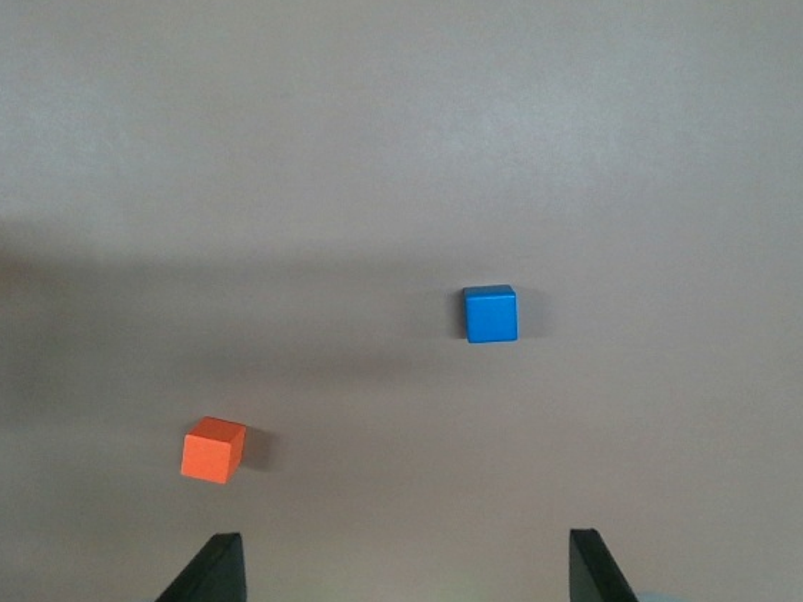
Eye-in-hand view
Q: In which direction and by how much should the end effector translate sideways to align with the blue block at pixel x=492, y=322?
A: 63 millimeters right, approximately.
Q: Tell me the along-axis distance from the gripper's tips to the blue block at pixel x=492, y=322.
A: Estimated 391 millimeters.
